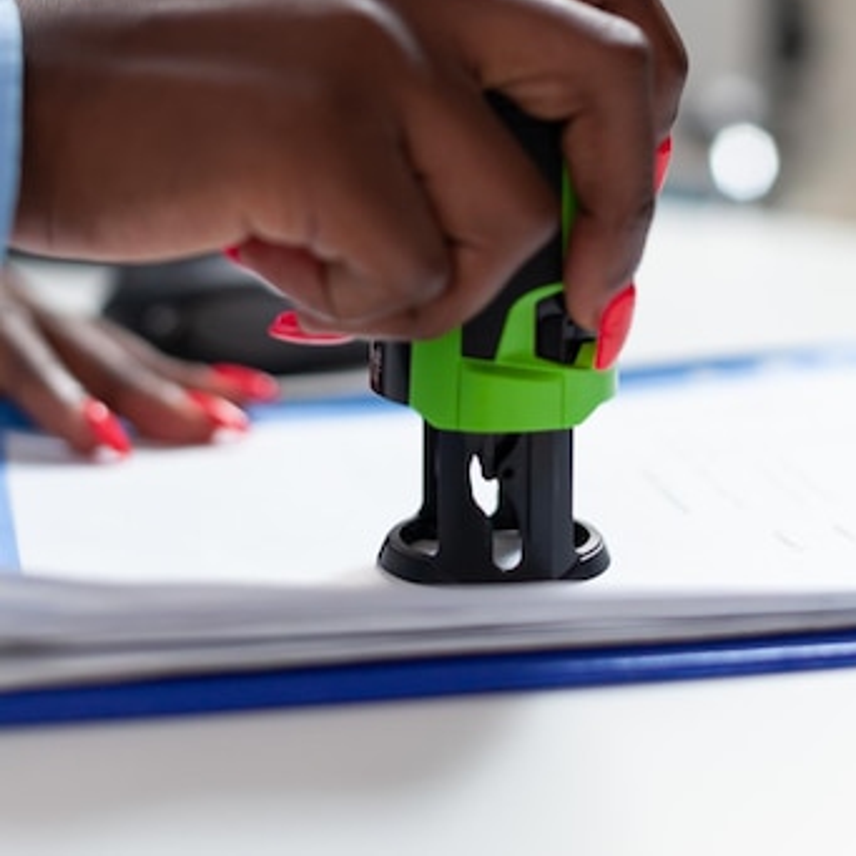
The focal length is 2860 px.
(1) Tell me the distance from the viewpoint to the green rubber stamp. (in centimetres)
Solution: 57 cm.
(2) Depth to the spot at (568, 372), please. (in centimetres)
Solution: 57 cm.
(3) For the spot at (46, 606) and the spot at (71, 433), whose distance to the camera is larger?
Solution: The spot at (71, 433).
